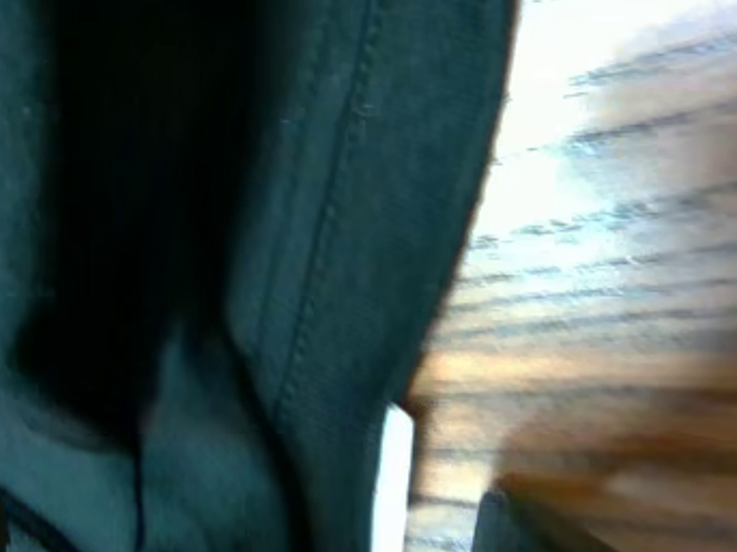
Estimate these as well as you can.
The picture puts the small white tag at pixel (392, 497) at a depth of 4.4 inches.
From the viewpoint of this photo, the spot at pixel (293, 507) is 4.3 inches away.
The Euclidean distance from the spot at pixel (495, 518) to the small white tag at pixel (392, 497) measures 0.8 inches.
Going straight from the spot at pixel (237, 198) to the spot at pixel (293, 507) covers 1.9 inches.
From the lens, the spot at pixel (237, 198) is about 4.1 inches away.
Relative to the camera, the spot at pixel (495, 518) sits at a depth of 3.7 inches.
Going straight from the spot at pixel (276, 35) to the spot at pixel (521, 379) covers 2.3 inches.
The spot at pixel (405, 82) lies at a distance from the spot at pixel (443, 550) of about 2.8 inches.
